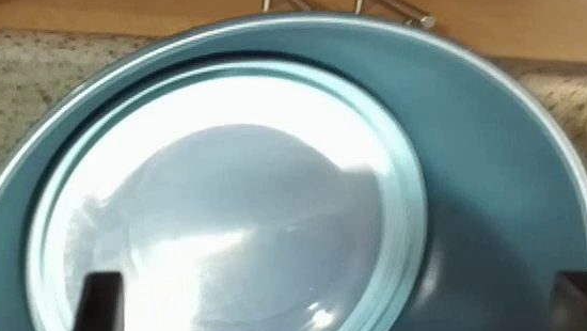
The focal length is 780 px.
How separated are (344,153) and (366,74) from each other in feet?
0.163

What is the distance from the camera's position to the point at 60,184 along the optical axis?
0.359m

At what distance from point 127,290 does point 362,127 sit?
6.21 inches

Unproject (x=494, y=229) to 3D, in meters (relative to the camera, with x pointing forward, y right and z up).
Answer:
(0.421, 0.103, -0.034)

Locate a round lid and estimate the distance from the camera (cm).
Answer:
(233, 247), 44.0 cm

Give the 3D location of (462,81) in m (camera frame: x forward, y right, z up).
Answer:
(0.371, 0.075, 0.037)

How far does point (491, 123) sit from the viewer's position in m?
0.388

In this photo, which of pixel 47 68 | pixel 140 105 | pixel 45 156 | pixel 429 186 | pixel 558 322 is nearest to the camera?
pixel 558 322

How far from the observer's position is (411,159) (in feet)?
1.390

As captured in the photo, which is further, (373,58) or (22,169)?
(373,58)

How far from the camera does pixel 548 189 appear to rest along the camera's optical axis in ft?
1.268

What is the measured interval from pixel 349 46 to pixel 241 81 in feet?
0.176

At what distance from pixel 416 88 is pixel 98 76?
16.5 cm

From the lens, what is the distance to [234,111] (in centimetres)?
39.3

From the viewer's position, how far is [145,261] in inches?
16.95

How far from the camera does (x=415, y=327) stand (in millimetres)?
457

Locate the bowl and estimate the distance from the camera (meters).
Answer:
[500, 287], 0.424 meters

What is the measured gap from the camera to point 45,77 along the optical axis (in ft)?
1.326

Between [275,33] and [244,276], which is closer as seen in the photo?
[275,33]
